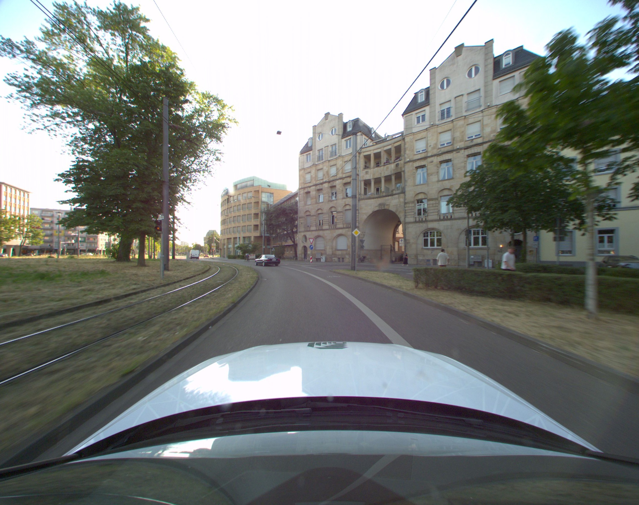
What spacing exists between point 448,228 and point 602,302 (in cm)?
2481

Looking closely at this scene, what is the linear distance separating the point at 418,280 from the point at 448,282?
107 centimetres

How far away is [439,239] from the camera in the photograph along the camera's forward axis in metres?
34.9

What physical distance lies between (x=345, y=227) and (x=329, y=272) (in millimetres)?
20430

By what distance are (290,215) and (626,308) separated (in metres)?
43.0

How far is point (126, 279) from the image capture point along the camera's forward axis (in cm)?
1029

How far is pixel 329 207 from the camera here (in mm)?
40401

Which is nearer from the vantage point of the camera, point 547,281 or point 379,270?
point 547,281

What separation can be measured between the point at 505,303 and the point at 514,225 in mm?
8677

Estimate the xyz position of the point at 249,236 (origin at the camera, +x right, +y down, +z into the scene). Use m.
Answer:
(-23.53, -4.55, 75.41)

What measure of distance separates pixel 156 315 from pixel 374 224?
120ft

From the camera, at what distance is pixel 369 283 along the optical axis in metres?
11.3

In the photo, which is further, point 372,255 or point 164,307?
point 372,255

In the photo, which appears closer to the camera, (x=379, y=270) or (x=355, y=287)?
(x=355, y=287)

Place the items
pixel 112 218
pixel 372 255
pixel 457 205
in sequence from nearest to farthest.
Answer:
pixel 457 205 → pixel 112 218 → pixel 372 255

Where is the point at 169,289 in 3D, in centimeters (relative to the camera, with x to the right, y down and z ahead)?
(-645, 157, 1002)

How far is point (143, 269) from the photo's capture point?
1628 centimetres

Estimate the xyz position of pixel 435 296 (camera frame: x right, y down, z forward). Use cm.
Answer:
(340, 137, 728)

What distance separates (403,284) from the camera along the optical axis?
10.4m

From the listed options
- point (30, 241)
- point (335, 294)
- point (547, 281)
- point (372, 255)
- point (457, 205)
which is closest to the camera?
point (547, 281)

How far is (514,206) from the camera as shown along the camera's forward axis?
11200mm

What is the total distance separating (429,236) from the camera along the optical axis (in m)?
30.2

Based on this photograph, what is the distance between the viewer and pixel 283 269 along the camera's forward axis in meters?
22.5
